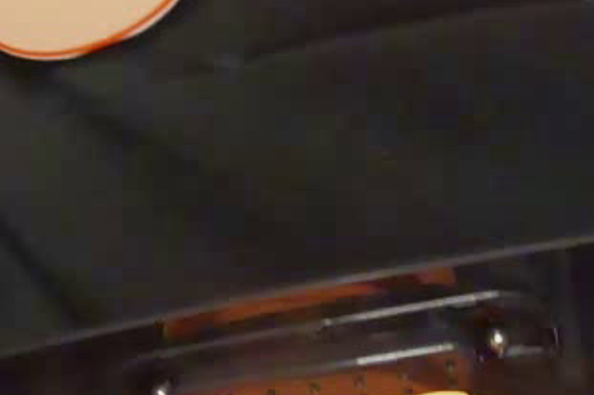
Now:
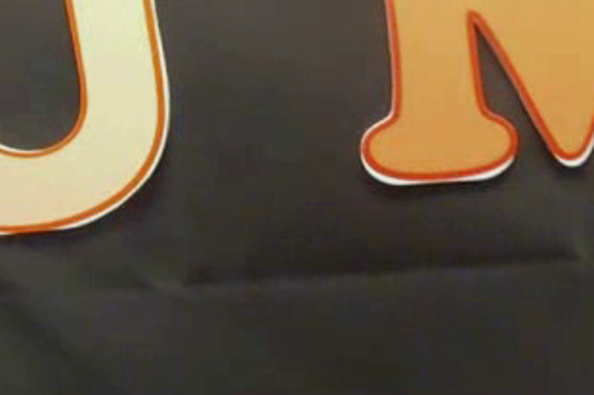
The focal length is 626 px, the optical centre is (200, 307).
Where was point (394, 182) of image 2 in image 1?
out of view
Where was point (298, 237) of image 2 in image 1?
[334, 10]
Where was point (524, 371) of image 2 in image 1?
[564, 107]
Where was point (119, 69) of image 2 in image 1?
out of view
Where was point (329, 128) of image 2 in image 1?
out of view
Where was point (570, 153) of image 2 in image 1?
out of view
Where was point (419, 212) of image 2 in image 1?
out of view
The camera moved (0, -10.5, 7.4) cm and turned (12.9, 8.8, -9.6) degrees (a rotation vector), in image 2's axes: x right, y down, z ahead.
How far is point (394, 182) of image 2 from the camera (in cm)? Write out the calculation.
Same point in image 1: out of view, so can't triangulate
Depth by eye ≈ 45.4 cm
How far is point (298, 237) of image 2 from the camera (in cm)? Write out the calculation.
Same point in image 1: (334, 10)
Lens distortion: too large to triangulate
Depth by eye ≈ 48.9 cm
